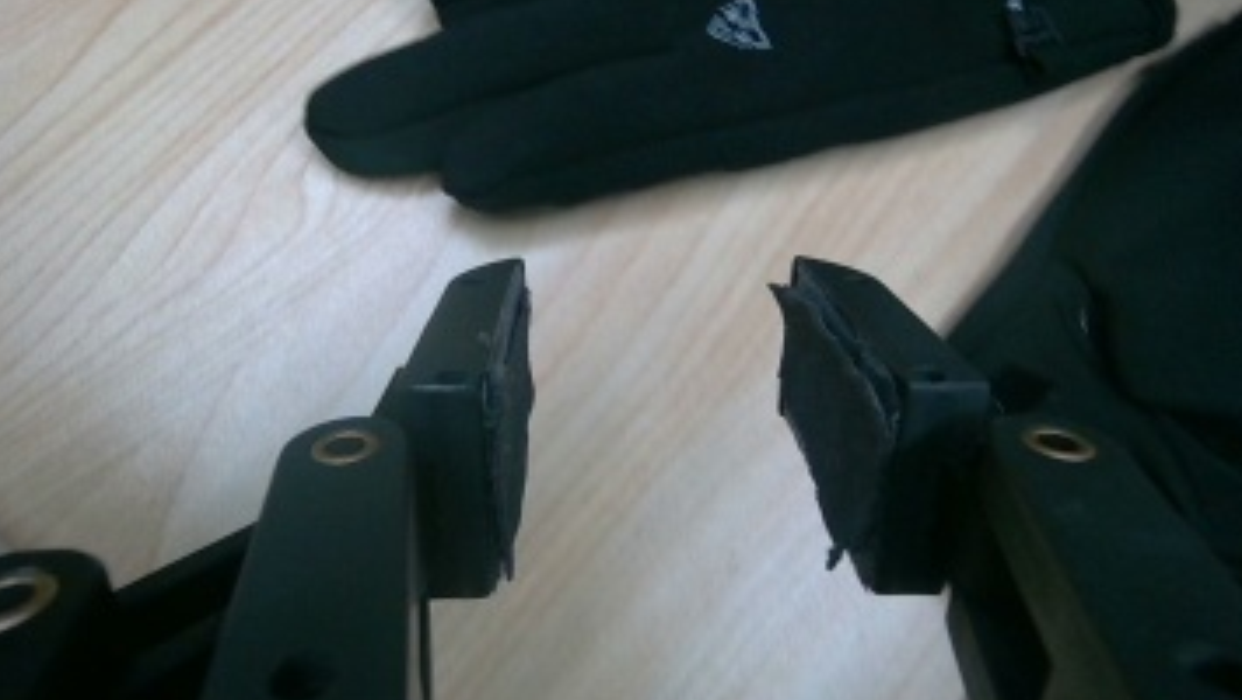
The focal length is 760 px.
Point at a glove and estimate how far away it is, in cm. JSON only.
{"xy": [662, 47], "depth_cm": 18.0}
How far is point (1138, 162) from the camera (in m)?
0.185
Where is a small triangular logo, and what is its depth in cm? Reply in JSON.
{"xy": [736, 29], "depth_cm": 18.4}
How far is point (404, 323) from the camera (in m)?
0.169
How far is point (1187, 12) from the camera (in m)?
0.223
